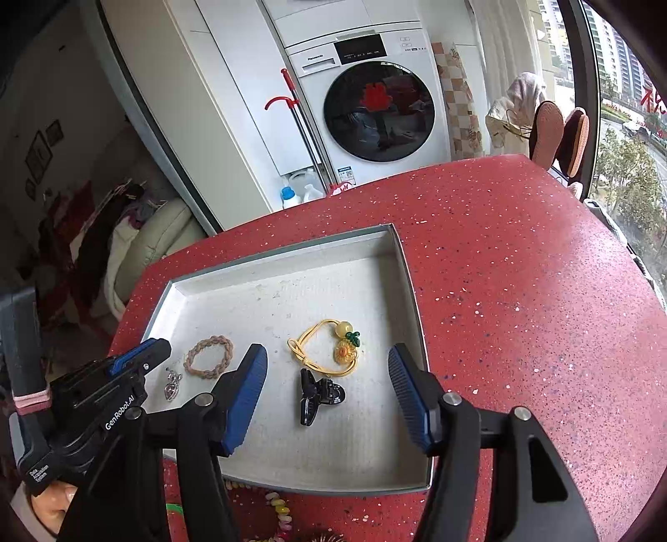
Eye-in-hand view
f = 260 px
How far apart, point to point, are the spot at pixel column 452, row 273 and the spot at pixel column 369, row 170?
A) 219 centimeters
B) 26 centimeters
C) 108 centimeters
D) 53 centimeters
C)

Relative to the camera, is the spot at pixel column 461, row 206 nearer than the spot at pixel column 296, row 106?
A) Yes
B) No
A)

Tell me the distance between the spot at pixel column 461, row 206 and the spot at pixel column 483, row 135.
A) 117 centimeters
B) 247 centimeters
A)

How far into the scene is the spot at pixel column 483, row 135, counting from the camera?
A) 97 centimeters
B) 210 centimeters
A)

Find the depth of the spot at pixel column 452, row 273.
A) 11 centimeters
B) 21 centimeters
B)

